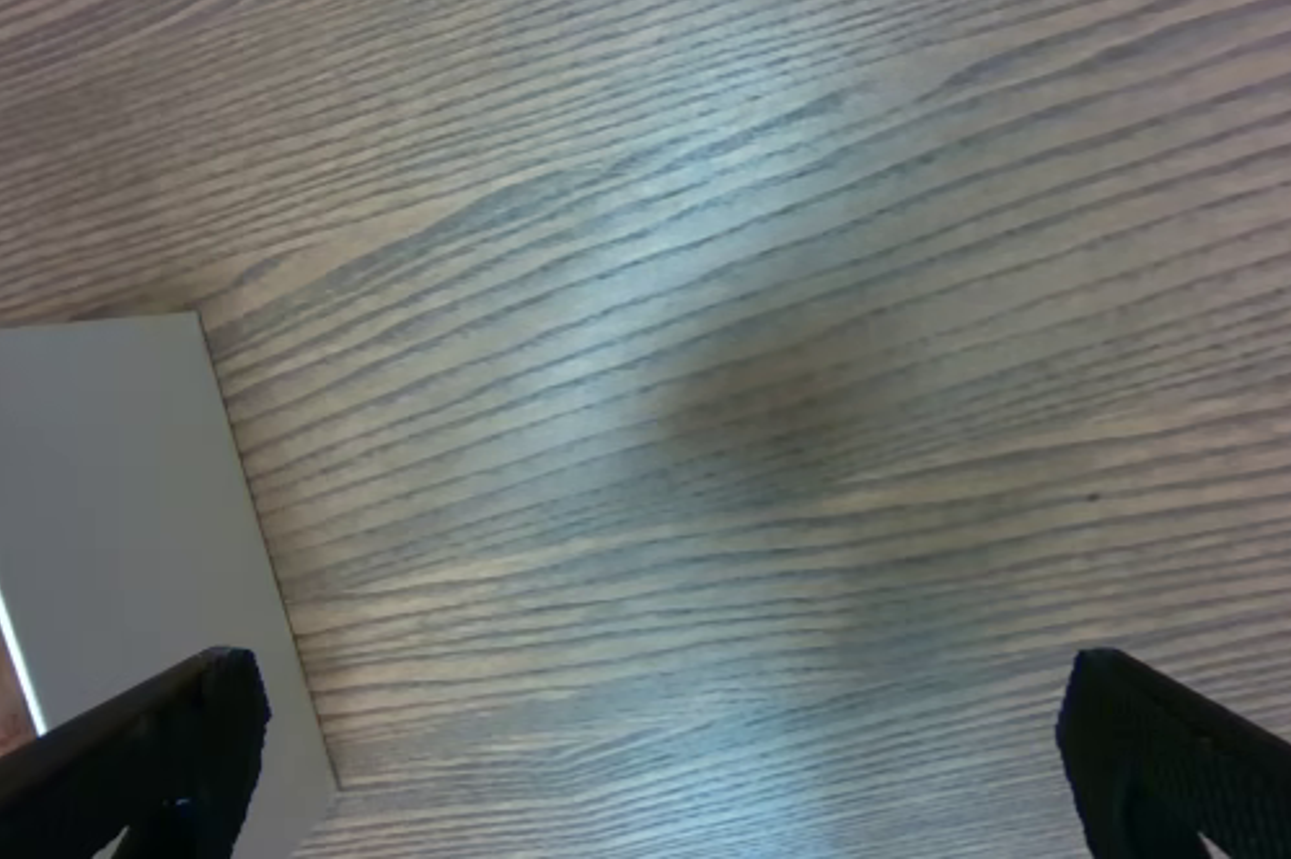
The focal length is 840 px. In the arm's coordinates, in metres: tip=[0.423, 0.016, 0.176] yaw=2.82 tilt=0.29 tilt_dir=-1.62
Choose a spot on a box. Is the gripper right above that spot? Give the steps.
Box: pixel (73, 407)
Going straight down, the gripper lands at: (697, 415)
Error right in the picture ≈ -0.168 m
Error up in the picture ≈ 0.010 m
Picture right, in the arm's axes = (cos(yaw), sin(yaw)) = (cos(2.82), sin(2.82)) = (-0.949, 0.316)
Picture up, in the arm's axes = (-sin(yaw), cos(yaw)) = (-0.316, -0.949)
Move = error right × picture right + error up × picture up = -0.168 × (-0.949, 0.316) + 0.010 × (-0.316, -0.949) = (0.156, -0.063) m
New position = tip + move = (0.423, 0.016) + (0.156, -0.063) = (0.579, -0.047) m
Length of the move = √(0.156² + (-0.063)²) = 0.168 m
Lined up (within 0.02 m)? 0.168 ≥ 0.02, so no
